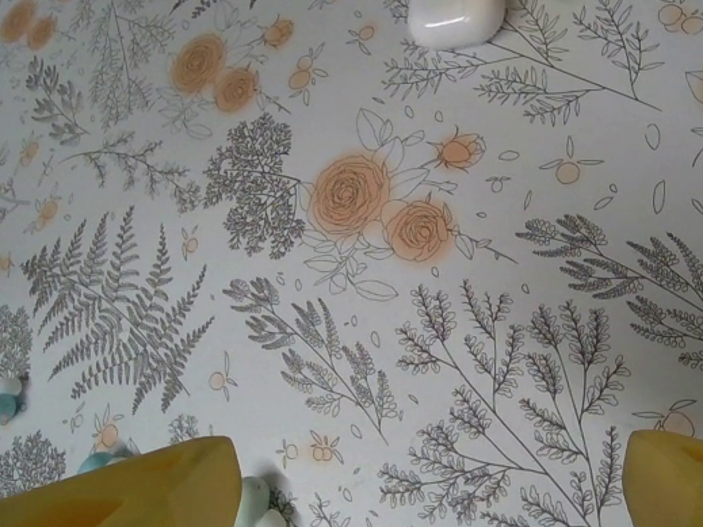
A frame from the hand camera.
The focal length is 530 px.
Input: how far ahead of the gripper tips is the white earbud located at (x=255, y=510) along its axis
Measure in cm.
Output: 7.5 cm forward.
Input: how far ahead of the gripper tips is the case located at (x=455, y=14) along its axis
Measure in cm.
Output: 18.0 cm forward.
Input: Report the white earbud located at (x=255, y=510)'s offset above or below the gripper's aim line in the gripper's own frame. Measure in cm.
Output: It's 10.4 cm down in the gripper's frame.
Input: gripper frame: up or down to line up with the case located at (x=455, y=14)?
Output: Move up.
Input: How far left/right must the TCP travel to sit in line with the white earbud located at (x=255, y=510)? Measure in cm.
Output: Maybe 6.7 cm to the left.
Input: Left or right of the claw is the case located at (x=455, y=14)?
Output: Right.
